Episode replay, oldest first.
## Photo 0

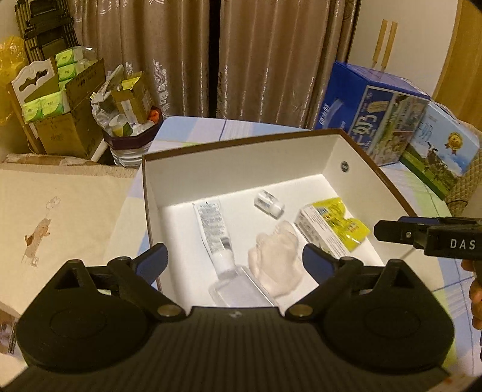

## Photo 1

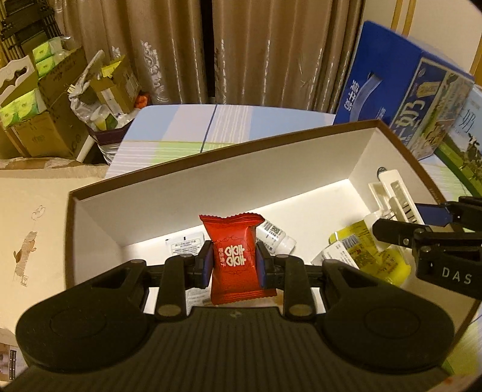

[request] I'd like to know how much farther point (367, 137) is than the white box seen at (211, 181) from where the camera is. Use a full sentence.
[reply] The front-to-back separation from the white box seen at (211, 181) back to point (367, 137) is 3.4 cm.
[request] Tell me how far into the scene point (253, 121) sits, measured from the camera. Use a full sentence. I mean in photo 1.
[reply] The estimated depth of point (253, 121) from the camera is 39.3 cm.
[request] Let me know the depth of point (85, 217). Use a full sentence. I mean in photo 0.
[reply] In camera coordinates, point (85, 217) has a depth of 65.1 cm.
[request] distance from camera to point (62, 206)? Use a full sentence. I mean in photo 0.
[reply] Point (62, 206) has a depth from the camera of 66.6 cm.
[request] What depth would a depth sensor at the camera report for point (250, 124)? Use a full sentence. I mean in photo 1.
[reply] From where the picture was taken, point (250, 124) is about 38.7 cm away.
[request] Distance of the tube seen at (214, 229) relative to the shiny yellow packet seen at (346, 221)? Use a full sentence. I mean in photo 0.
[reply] The direct distance between the shiny yellow packet seen at (346, 221) and the tube seen at (214, 229) works out to 22.6 cm.
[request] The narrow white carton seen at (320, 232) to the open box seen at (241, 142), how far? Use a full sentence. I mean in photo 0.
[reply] In the real scene, the narrow white carton seen at (320, 232) and the open box seen at (241, 142) are separated by 17.8 cm, point to point.
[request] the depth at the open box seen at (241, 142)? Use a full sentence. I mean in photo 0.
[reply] Along the camera's viewing axis, the open box seen at (241, 142) is 32.2 cm out.
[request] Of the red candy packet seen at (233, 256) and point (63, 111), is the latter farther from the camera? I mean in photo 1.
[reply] yes
